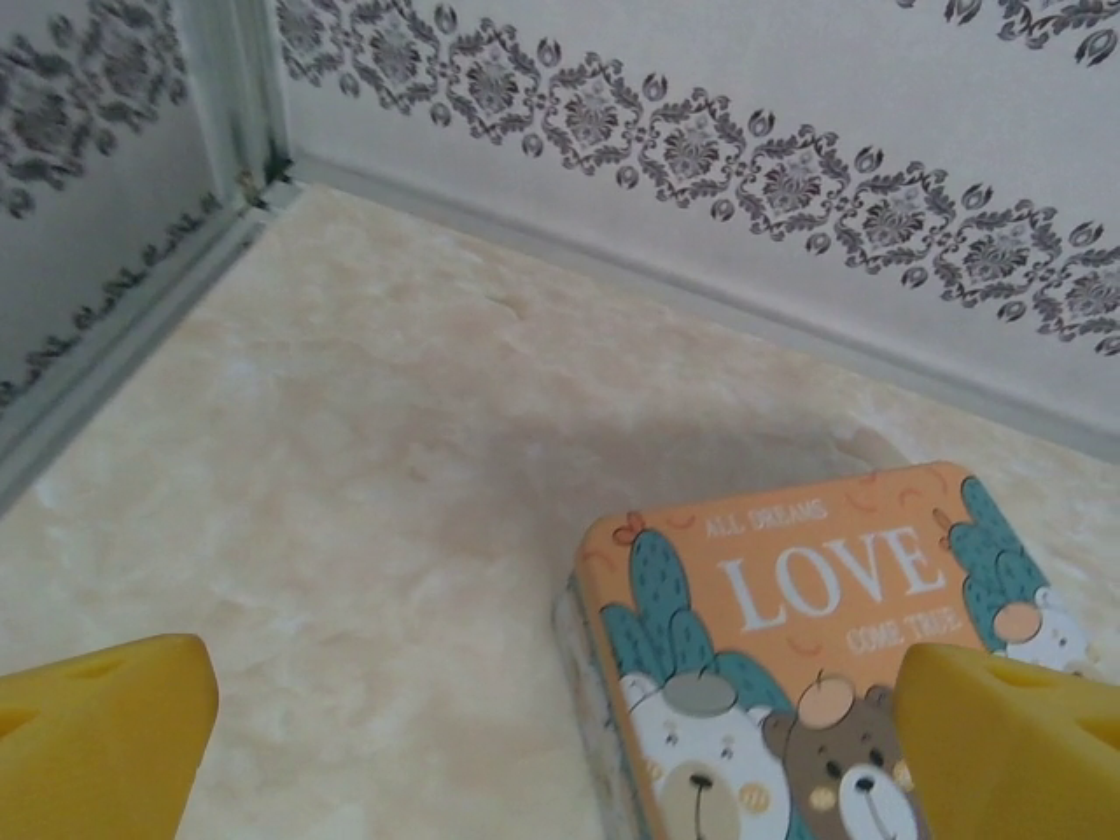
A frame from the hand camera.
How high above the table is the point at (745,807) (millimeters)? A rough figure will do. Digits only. 73
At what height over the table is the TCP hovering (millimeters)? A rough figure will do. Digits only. 187
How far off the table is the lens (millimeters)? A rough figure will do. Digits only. 282
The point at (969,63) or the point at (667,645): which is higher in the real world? point at (969,63)
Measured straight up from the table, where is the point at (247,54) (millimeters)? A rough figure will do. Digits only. 54
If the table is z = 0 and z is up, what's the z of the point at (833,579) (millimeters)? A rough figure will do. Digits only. 73
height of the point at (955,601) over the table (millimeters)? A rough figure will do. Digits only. 73
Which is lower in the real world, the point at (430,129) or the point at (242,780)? point at (242,780)
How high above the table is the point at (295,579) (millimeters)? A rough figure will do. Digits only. 0
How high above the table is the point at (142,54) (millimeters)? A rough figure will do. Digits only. 70
